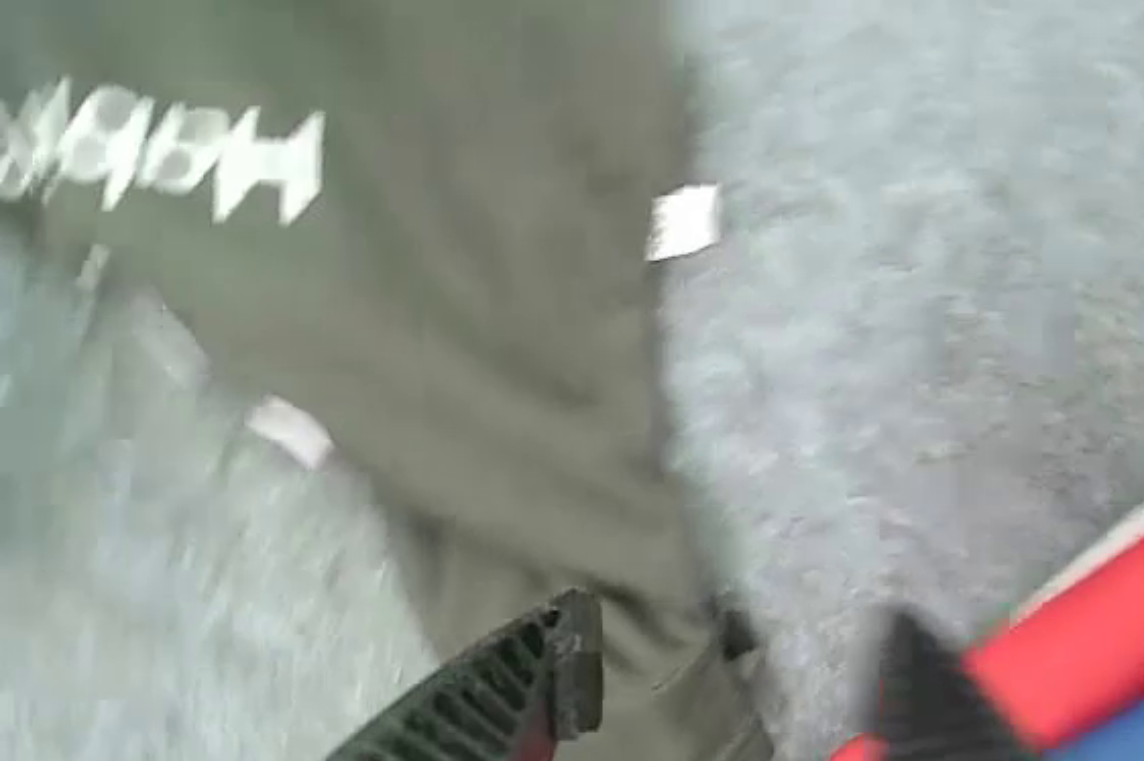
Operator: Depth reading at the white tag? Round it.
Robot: Approx. 24 cm
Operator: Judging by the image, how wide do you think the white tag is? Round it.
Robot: Approx. 2 cm
